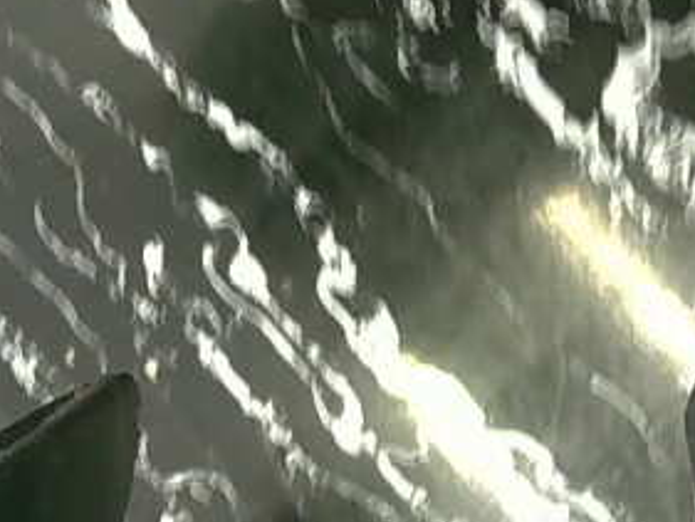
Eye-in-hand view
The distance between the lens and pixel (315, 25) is 0.344 m.
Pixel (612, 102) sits 0.302 m from the camera.
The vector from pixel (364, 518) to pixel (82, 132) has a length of 0.202 m.
